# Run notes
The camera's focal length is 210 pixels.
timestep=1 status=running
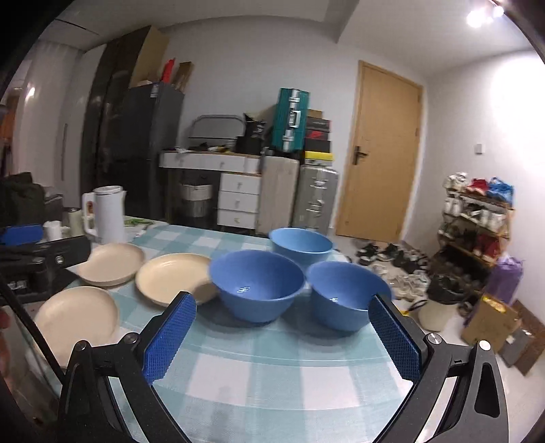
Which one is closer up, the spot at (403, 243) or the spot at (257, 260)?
That would be the spot at (257, 260).
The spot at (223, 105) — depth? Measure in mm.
About 1909 mm from the camera.
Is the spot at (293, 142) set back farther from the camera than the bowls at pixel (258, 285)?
yes
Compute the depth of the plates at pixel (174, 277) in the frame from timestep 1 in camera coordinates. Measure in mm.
Its depth is about 427 mm.
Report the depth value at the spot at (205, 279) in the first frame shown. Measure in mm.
Somewhere near 448 mm.
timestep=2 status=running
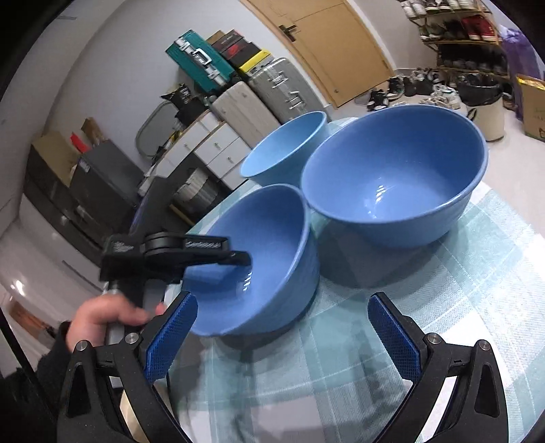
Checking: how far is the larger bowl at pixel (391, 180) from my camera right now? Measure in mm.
I'd say 206 mm.
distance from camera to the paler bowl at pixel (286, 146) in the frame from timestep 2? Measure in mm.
The paler bowl at pixel (286, 146) in the frame from timestep 2 sits about 366 mm away.
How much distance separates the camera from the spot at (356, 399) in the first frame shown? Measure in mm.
Around 219 mm.
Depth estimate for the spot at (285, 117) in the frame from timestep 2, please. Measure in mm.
1382 mm.
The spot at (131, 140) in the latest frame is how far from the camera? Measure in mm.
1599 mm from the camera.
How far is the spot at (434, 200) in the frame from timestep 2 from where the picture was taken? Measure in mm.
Around 166 mm.
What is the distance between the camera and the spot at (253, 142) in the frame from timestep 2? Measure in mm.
Around 1479 mm.
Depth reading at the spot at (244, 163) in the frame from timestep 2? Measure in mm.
That's 334 mm.
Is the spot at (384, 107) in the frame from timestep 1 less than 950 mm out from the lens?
no
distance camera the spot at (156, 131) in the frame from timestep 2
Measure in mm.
1592 mm, roughly.
